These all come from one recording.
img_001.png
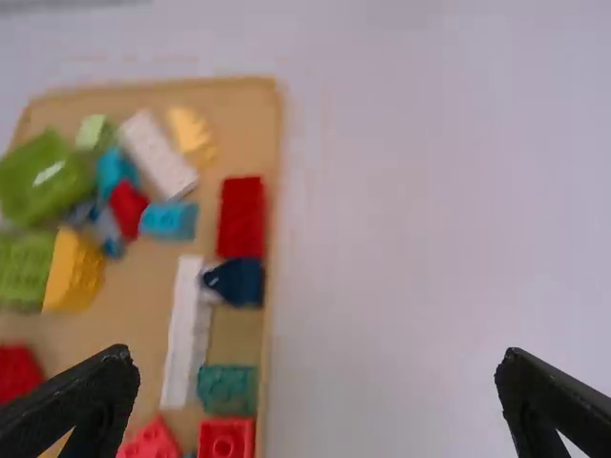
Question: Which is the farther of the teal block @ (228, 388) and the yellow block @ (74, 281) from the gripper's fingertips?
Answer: the yellow block

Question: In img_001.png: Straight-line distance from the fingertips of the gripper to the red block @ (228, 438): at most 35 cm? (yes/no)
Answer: yes

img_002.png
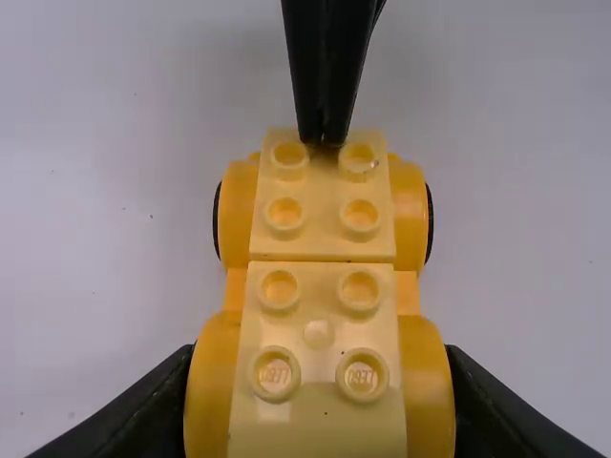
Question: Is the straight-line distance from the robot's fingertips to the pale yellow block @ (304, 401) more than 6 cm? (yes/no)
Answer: no

